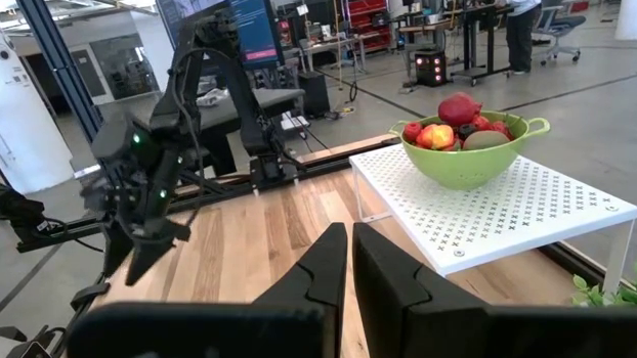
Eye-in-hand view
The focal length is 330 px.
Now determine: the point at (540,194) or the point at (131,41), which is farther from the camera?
The point at (131,41).
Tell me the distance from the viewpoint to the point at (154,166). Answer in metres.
About 0.50 meters.
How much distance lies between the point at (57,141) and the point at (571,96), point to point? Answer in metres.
About 5.27 meters.
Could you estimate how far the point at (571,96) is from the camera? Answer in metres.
About 3.26 meters.
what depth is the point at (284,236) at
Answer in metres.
About 0.66 meters.
